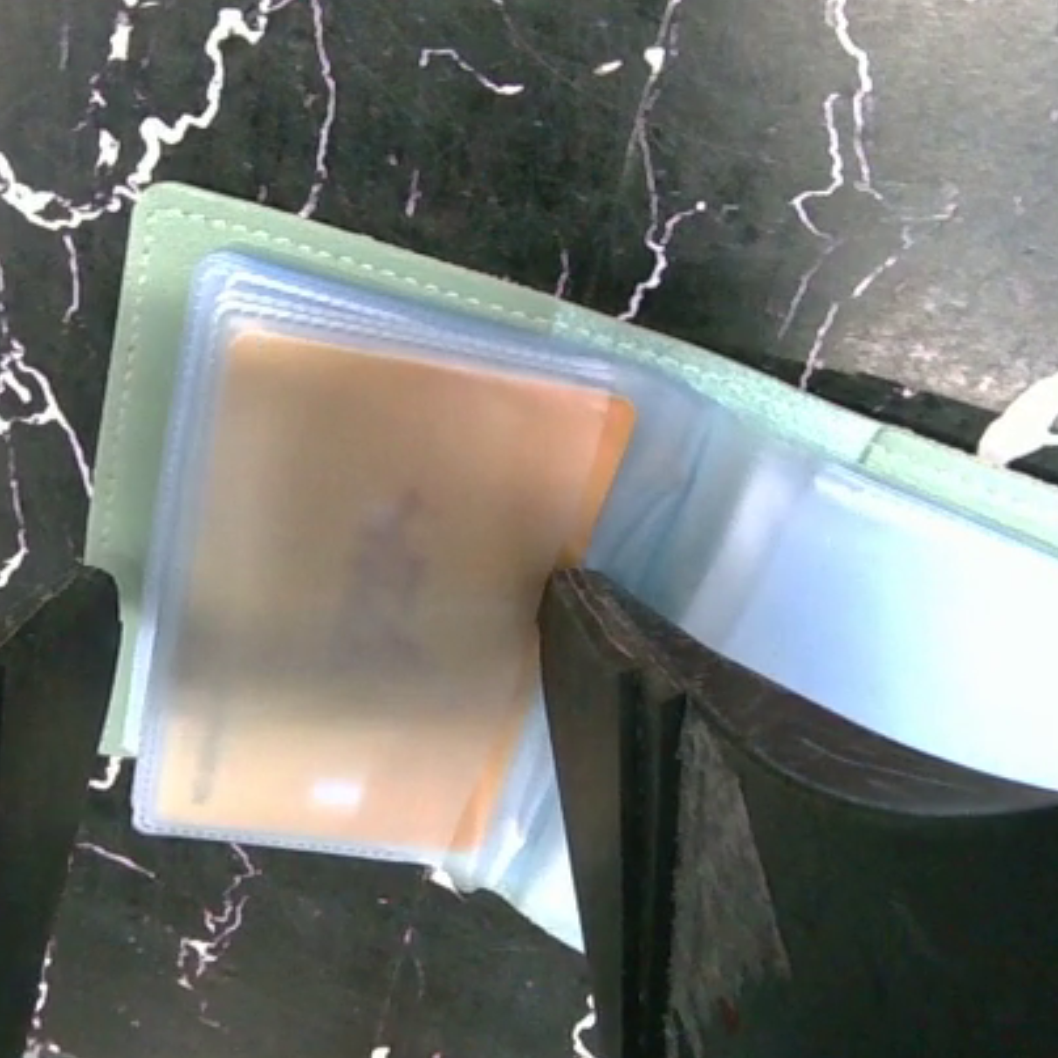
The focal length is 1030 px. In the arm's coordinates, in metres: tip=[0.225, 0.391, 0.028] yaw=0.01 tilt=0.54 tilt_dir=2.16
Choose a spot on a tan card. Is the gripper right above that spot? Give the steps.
Tan card: at (391, 504)
Where the gripper would land: (328, 589)
Gap right in the image ~ 0.009 m
Gap up in the image ~ 0.015 m
Image right, in the arm's axes = (cos(yaw), sin(yaw)) = (cos(0.01), sin(0.01)) = (1.000, 0.010)
Image up, in the arm's axes = (-sin(yaw), cos(yaw)) = (-0.010, 1.000)
Move = gap right * image right + gap up * image up = 0.009 * (1.000, 0.010) + 0.015 * (-0.010, 1.000) = (0.009, 0.015) m
New position = tip + move = (0.225, 0.391) + (0.009, 0.015) = (0.234, 0.406) m
Distance to move = sqrt(0.009**2 + 0.015**2) = 0.017 m
Lined up (within 0.02 m)? 0.017 < 0.02, so yes
